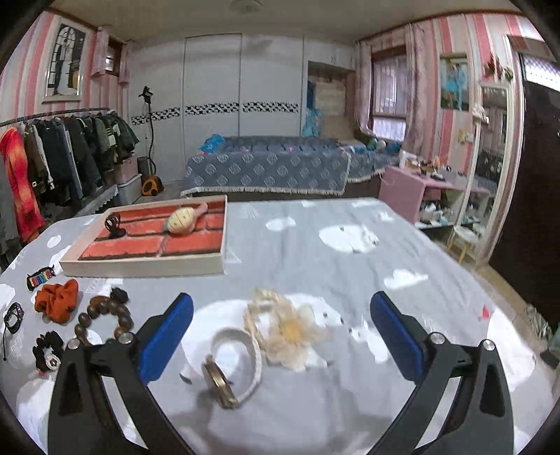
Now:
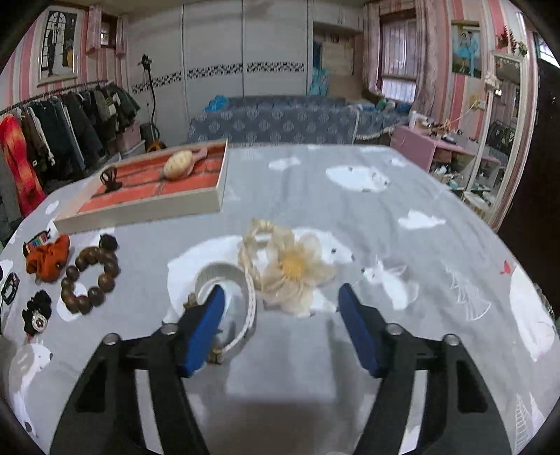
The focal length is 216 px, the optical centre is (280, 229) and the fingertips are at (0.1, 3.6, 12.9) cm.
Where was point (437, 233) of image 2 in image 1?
[419, 290]
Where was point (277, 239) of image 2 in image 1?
[278, 308]
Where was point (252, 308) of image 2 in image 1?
[259, 366]
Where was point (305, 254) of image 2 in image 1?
[301, 322]
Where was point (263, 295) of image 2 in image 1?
[266, 355]
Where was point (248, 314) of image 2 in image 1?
[256, 371]
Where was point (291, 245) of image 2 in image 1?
[290, 315]
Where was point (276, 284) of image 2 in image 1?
[277, 346]
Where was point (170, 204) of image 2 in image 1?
[177, 265]
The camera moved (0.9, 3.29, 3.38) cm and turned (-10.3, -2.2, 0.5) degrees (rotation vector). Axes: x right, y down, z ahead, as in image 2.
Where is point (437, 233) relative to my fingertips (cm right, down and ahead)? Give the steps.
In image 1: (419, 290)
Lens distortion: too large to triangulate
Estimated depth ~ 22.0 cm
Right of the camera ~ 19.8 cm
Down from the camera ~ 0.5 cm
From the fingertips = (right, down, depth) - fingertips = (19.8, 0.5, 22.0) - (0.1, 3.6, 12.9) = (19.7, -3.1, 9.1) cm
If I closed now, would that point be between the fingertips? no
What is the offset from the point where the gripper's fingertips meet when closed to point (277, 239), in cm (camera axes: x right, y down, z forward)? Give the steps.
In image 1: (278, 308)
Lens distortion: too large to triangulate
Estimated depth ~ 17.9 cm
Right of the camera = (x - centre x) * depth / focal length = (277 - 280) * 17.9 / 216 = -0.2 cm
Down from the camera = (y - centre y) * depth / focal length = (239 - 229) * 17.9 / 216 = 0.8 cm
From the fingertips = (right, down, depth) - fingertips = (-0.2, 0.8, 17.9) - (0.1, 3.6, 12.9) = (-0.3, -2.8, 5.0) cm
If I closed now, would that point be between the fingertips? no
